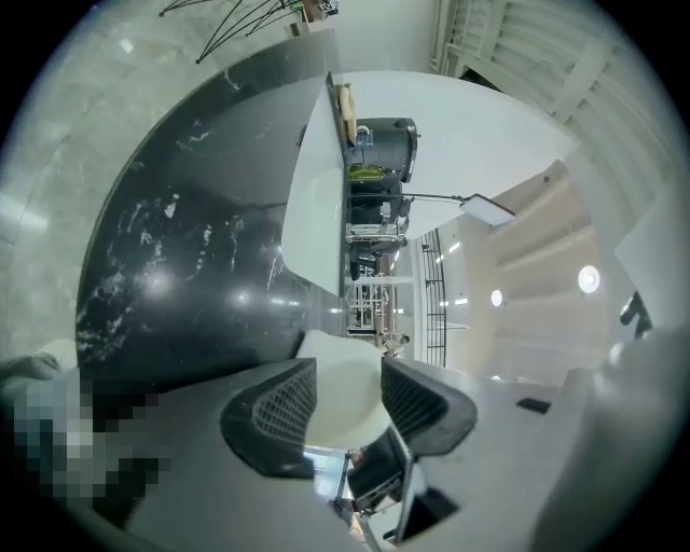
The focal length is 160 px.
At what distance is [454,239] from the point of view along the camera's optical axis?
627.4 centimetres

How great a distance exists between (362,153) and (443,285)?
254.40 inches

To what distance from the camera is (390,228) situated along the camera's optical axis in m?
0.476

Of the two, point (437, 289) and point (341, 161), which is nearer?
point (341, 161)

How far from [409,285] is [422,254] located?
1395 mm

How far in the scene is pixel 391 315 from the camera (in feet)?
21.272

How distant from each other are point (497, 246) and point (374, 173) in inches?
294.62

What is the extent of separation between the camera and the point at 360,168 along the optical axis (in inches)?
20.98

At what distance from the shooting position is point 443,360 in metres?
5.452

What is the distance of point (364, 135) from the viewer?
21.25 inches

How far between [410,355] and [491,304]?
12.184 ft

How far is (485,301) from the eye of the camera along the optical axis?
203.34 inches

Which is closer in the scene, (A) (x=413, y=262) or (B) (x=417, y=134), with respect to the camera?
(B) (x=417, y=134)

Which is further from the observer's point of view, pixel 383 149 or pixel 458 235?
pixel 458 235

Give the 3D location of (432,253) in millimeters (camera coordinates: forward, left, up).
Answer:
(6586, -3723, 1095)

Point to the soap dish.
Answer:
(342,392)

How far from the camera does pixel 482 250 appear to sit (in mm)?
5480

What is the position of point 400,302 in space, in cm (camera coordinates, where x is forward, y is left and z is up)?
(657.7, -221.8, -97.9)
